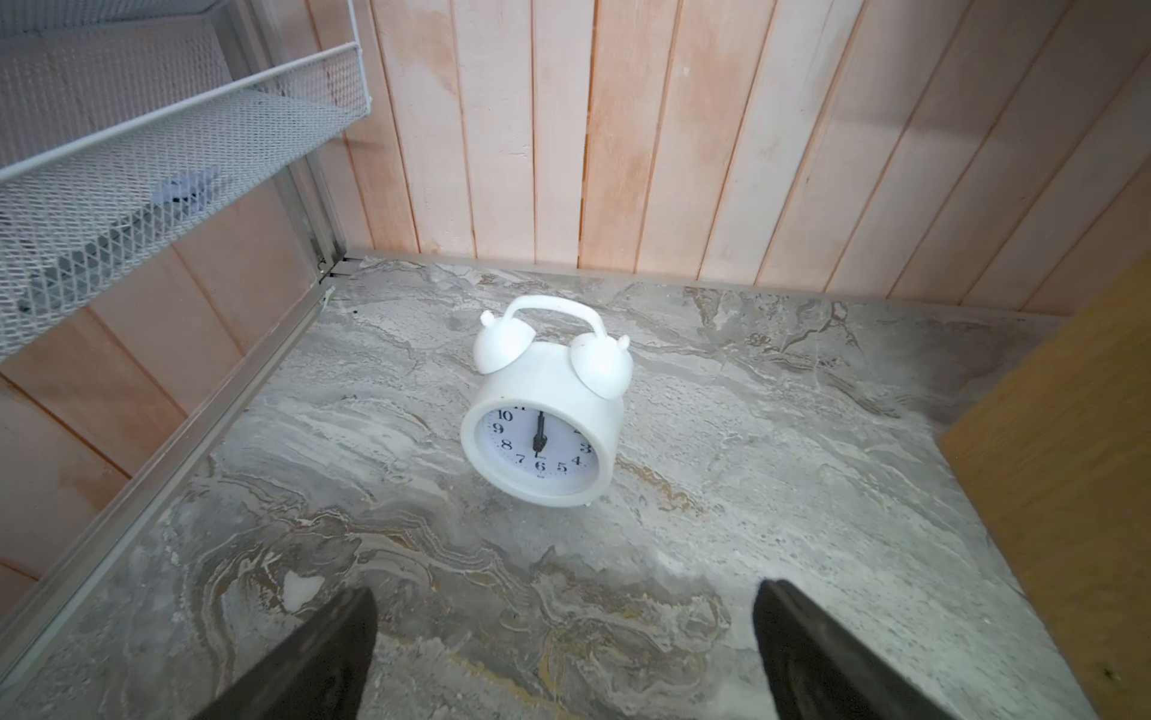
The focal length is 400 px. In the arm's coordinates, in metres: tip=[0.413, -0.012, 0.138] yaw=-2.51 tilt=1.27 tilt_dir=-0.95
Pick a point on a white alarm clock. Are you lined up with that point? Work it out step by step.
White alarm clock: at (541, 422)
Where the gripper would land if it went straight down: (557, 699)
Gap right in the picture ≈ -0.010 m
Gap up in the picture ≈ 0.098 m
Picture right, in the arm's axes = (cos(yaw), sin(yaw)) = (cos(-2.51), sin(-2.51)) = (-0.807, -0.590)
Picture up, in the arm's axes = (-sin(yaw), cos(yaw)) = (0.590, -0.807)
Move = gap right × picture right + gap up × picture up = -0.010 × (-0.807, -0.590) + 0.098 × (0.590, -0.807) = (0.066, -0.073) m
Goal = tip + move = (0.413, -0.012) + (0.066, -0.073) = (0.479, -0.085) m
Length of the move = √(0.066² + (-0.073)²) = 0.098 m
Lined up (within 0.02 m)? 0.098 ≥ 0.02, so no
